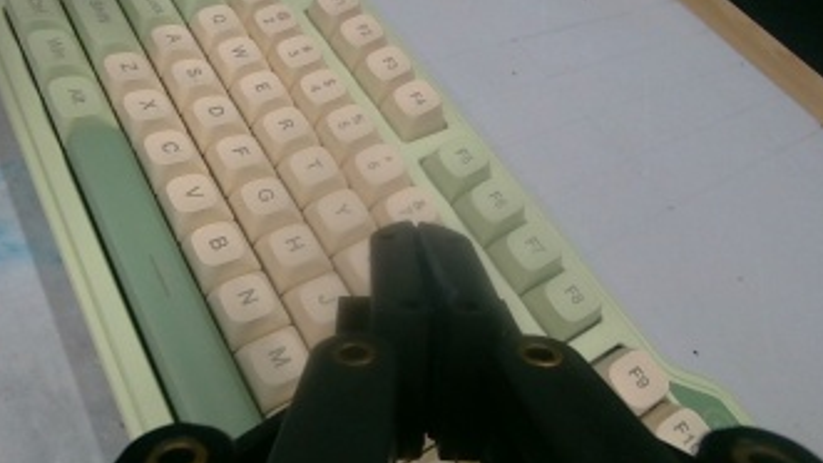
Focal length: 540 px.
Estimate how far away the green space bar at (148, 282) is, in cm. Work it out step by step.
Actual size ~ 1.7 cm
Edges: (124, 294), (185, 266)
Apparent size = sqrt((185 - 124)**2 + (294 - 266)**2) = 67 px
Distance = focal length * actual size / apparent size = 540 * 1.7 / 67 = 13.7 cm
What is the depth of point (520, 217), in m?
0.171
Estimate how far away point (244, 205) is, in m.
0.161
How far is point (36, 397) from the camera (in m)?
0.148
